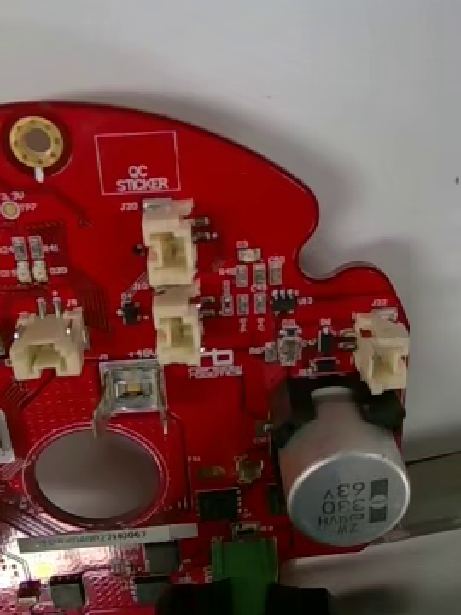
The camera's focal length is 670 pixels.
(1) Give an estimate of the distance between the round red circuit board at (x=152, y=277) and the spot at pixel (x=417, y=65).
[a] 1.4 cm
[b] 4.3 cm
[c] 2.5 cm
[d] 0.8 cm
Solution: [b] 4.3 cm
(2) How much distance lies between the spot at pixel (x=14, y=325) and the spot at pixel (x=91, y=46), point to point?
[a] 2.1 cm
[b] 3.8 cm
[c] 1.2 cm
Solution: [b] 3.8 cm
(3) Checking: how far is the round red circuit board at (x=152, y=277) from my camera right now?
[a] 8.5 cm
[b] 14.6 cm
[c] 2.9 cm
[d] 5.0 cm
Solution: [a] 8.5 cm
(4) Where along the depth axis is the spot at pixel (x=14, y=325), counting from the camera?
[a] 9.2 cm
[b] 14.1 cm
[c] 6.0 cm
Solution: [a] 9.2 cm
(5) So how far away from us is the spot at pixel (x=371, y=482) in this picture?
[a] 9.1 cm
[b] 6.0 cm
[c] 3.9 cm
Solution: [a] 9.1 cm
(6) Give me the depth of the spot at pixel (x=111, y=128).
[a] 13.1 cm
[b] 34.1 cm
[c] 21.2 cm
[d] 8.2 cm
Solution: [d] 8.2 cm
